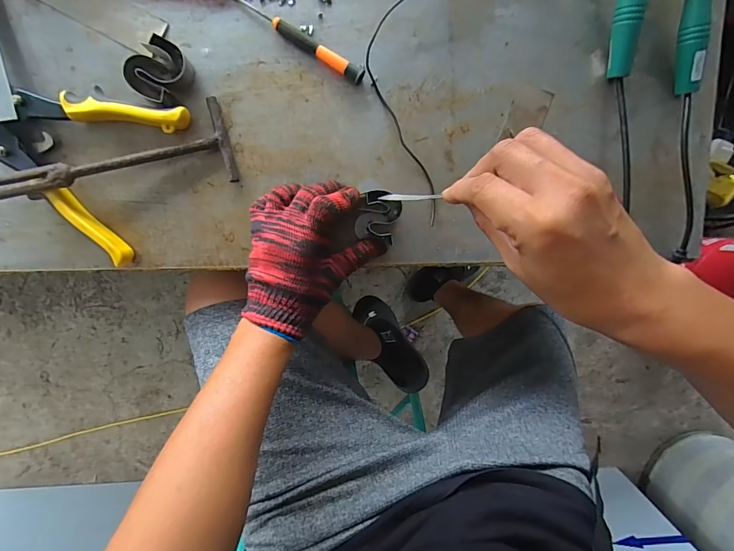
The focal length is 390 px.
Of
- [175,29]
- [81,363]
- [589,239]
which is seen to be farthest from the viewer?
[81,363]

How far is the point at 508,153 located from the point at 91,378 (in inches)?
52.32

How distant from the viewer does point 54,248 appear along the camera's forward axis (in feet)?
1.251

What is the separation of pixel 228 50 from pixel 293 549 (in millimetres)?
481

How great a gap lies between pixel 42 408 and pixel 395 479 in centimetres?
125.0

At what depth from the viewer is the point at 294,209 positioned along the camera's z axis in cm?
34.7

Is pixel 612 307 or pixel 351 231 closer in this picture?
pixel 612 307

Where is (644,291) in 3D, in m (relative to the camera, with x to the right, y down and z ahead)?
(0.162, 0.010, 0.227)

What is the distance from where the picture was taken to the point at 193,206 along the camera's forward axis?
387 mm

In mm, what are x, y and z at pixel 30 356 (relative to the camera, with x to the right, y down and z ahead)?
(-970, 233, 1126)

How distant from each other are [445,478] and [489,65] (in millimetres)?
434

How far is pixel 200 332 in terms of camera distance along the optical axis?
43.8 cm

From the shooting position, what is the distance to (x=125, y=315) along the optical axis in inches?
44.40

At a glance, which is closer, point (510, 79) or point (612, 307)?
point (612, 307)

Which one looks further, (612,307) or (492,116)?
(492,116)

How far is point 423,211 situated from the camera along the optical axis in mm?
407

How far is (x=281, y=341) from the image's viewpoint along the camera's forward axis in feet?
1.160

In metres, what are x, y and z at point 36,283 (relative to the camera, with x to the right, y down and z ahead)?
(-0.924, 0.023, 1.092)

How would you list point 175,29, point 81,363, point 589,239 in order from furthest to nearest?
point 81,363
point 175,29
point 589,239

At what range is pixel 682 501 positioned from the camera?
3.961 ft

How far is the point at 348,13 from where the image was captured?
1.235ft

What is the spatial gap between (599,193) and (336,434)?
34.0cm

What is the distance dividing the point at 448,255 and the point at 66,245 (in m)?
0.383
